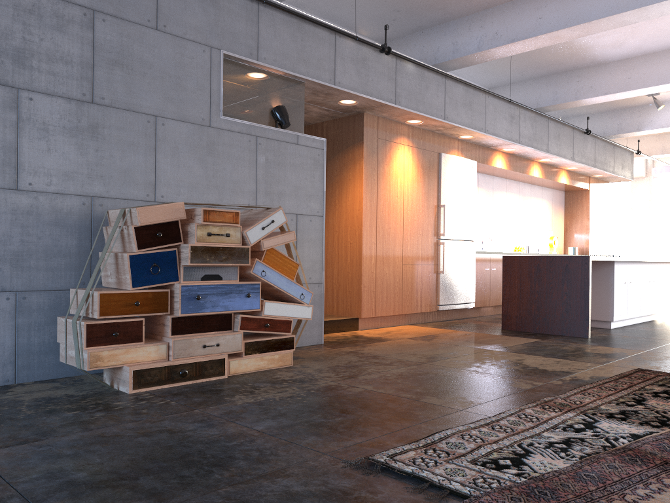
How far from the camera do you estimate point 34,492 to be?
2.15 metres

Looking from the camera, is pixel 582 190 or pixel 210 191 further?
pixel 582 190

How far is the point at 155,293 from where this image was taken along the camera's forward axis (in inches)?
157

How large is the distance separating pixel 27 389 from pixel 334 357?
2.40m

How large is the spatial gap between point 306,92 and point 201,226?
2.79 m

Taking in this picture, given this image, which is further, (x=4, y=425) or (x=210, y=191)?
(x=210, y=191)

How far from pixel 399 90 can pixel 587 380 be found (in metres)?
4.11

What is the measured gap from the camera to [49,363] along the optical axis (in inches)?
163

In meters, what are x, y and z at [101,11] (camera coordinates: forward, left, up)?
(4.37, 1.95, 1.90)

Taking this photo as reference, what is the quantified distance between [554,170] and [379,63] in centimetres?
566

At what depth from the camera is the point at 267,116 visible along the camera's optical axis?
18.5ft

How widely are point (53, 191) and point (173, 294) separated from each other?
3.71 ft

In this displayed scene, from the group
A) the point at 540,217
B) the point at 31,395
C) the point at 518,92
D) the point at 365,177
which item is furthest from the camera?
the point at 540,217

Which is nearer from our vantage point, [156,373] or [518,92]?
[156,373]

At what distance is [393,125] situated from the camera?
25.0 ft

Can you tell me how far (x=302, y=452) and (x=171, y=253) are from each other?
2.02m

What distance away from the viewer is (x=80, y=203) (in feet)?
14.0

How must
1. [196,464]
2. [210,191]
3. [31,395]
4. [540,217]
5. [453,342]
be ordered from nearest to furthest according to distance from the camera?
[196,464], [31,395], [210,191], [453,342], [540,217]

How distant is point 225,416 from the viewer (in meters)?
3.23

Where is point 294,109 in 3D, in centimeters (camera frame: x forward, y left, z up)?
(589, 66, 157)

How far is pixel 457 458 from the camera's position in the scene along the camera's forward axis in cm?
253

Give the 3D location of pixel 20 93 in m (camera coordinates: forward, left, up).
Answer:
(3.98, 2.33, 1.17)

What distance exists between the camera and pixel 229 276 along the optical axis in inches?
174
